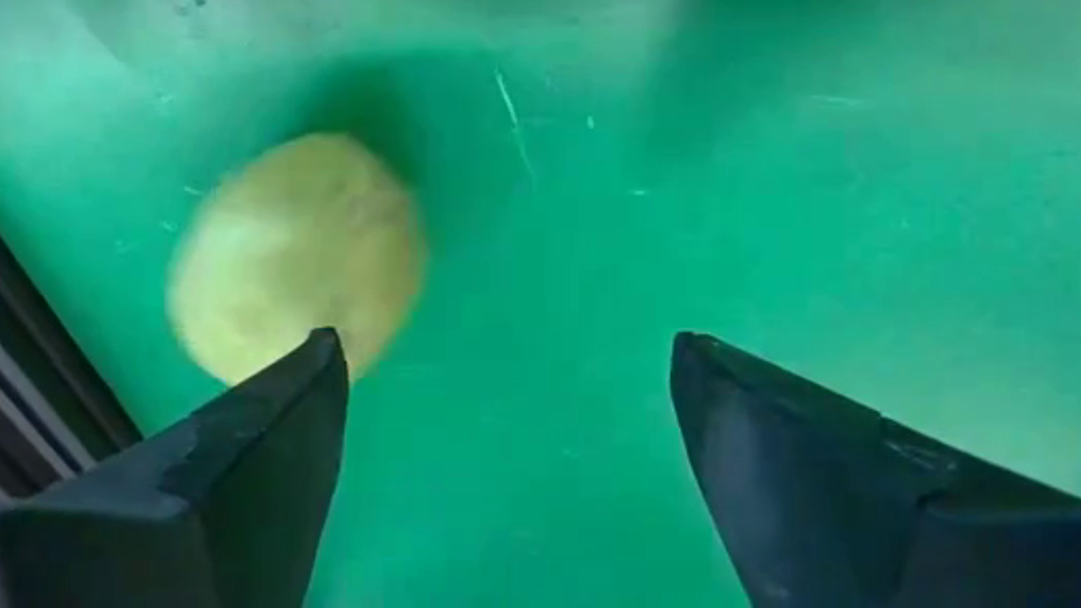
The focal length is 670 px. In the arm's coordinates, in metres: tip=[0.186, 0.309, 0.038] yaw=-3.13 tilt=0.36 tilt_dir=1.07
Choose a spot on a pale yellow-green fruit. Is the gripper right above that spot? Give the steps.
Pale yellow-green fruit: at (301, 256)
Where the gripper would land: (535, 219)
Offset right in the picture ≈ -0.041 m
Offset up in the picture ≈ 0.003 m
Picture right, in the arm's axes = (cos(yaw), sin(yaw)) = (cos(-3.13), sin(-3.13)) = (-1.000, -0.012)
Picture up, in the arm's axes = (-sin(yaw), cos(yaw)) = (0.012, -1.000)
Move = offset right · picture right + offset up · picture up = -0.041 · (-1.000, -0.012) + 0.003 · (0.012, -1.000) = (0.041, -0.003) m
Target = tip + move = (0.186, 0.309) + (0.041, -0.003) = (0.227, 0.306) m
Length of the move = √(0.041² + (-0.003)²) = 0.041 m
Lined up (within 0.02 m)? 0.041 ≥ 0.02, so no
